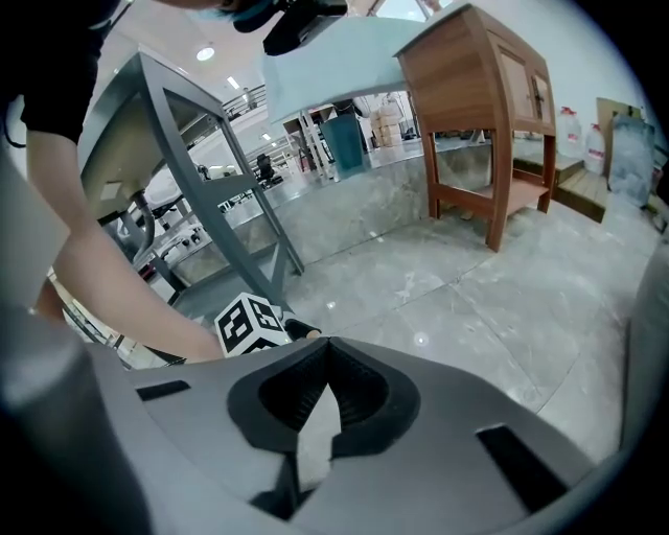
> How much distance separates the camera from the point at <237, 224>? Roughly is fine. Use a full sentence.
The point at <237, 224> sits 59 centimetres from the camera.
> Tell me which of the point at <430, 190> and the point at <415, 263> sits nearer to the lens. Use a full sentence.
Of the point at <430, 190> and the point at <415, 263>, the camera is closer to the point at <415, 263>.
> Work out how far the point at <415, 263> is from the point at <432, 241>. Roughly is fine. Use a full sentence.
The point at <432, 241> lies at a distance from the point at <415, 263> of about 15 centimetres.
